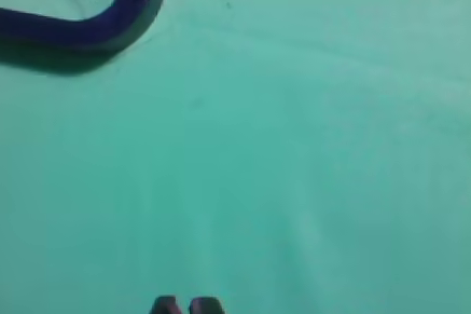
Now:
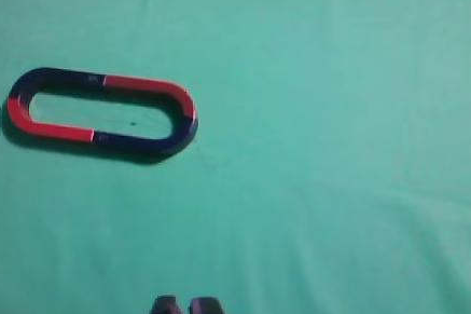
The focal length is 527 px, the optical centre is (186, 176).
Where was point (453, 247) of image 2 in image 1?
out of view
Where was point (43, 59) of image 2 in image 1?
out of view
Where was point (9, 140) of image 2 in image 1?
out of view
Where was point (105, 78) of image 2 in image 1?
out of view
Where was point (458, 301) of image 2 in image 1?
out of view
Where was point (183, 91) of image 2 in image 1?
out of view
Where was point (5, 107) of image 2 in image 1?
out of view
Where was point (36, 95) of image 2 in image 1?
out of view
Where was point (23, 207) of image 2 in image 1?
out of view
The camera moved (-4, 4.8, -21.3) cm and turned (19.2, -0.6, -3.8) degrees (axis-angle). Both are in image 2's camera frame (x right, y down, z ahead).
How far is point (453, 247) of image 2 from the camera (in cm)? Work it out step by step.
Same point in image 1: out of view, so can't triangulate
Depth by eye ≈ 42.6 cm
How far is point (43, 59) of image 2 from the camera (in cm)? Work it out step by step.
Same point in image 1: out of view, so can't triangulate
Depth by eye ≈ 51.6 cm
